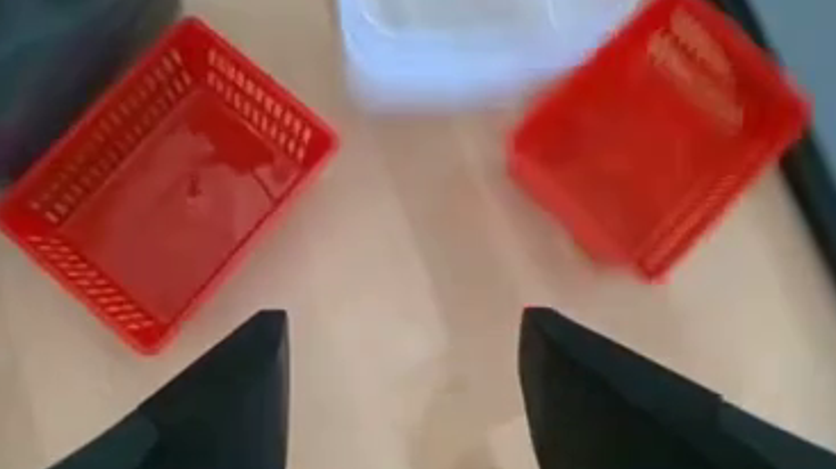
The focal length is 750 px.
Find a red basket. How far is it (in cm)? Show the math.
Location: (137, 212)
Edge pixels: (67, 289), (261, 71)
Apparent size = √((261 − 67)² + (289 − 71)²) = 292 px
True size ≈ 16.0 cm
Distance = focal length × true size / apparent size = 750 × 16.0 / 292 = 41.1 cm
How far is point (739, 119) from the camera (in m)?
0.458
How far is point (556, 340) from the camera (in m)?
0.094
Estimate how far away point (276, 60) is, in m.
0.472
